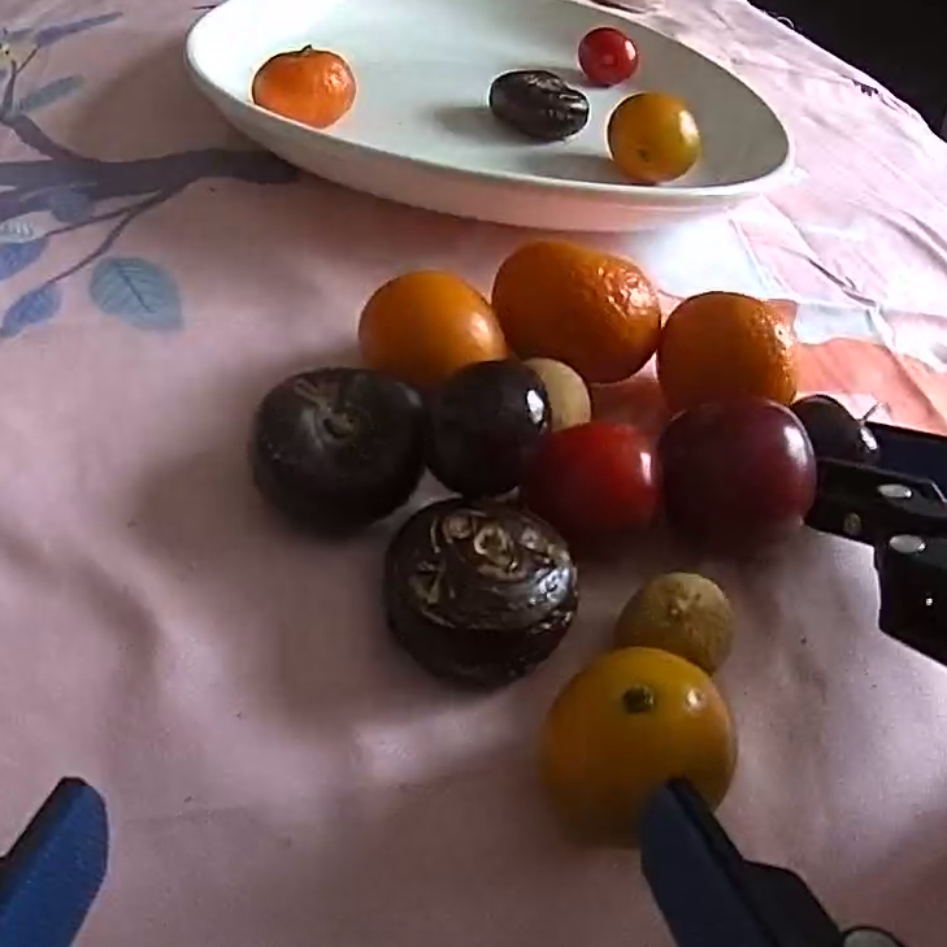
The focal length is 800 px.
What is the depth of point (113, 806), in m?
0.140
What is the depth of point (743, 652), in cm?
16.8
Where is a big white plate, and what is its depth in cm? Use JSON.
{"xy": [424, 42], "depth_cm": 33.8}
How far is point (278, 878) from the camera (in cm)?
13.4
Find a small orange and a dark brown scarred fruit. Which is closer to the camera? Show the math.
Small orange: at (582, 307), depth ≈ 18.4 cm
Dark brown scarred fruit: at (482, 582), depth ≈ 14.9 cm
Depths: 14.9 < 18.4
Closer to the camera: dark brown scarred fruit
